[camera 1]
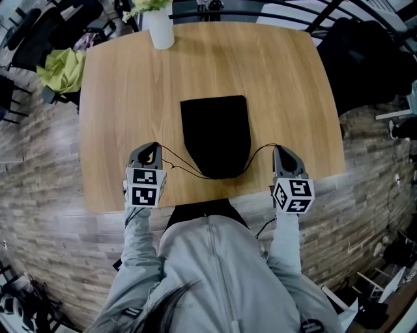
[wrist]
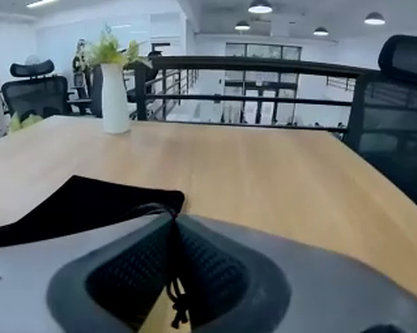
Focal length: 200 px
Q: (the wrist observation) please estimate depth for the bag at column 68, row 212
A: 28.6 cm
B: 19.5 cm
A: A: 28.6 cm
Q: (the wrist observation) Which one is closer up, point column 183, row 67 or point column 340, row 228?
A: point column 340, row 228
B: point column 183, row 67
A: A: point column 340, row 228
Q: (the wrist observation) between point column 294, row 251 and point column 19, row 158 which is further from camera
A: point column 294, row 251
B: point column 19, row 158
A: B: point column 19, row 158
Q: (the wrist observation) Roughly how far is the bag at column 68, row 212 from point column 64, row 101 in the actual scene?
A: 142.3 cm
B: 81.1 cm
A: A: 142.3 cm
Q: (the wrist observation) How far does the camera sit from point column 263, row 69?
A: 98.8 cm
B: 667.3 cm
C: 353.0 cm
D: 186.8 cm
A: A: 98.8 cm
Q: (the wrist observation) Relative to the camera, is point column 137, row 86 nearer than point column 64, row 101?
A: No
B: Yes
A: B: Yes
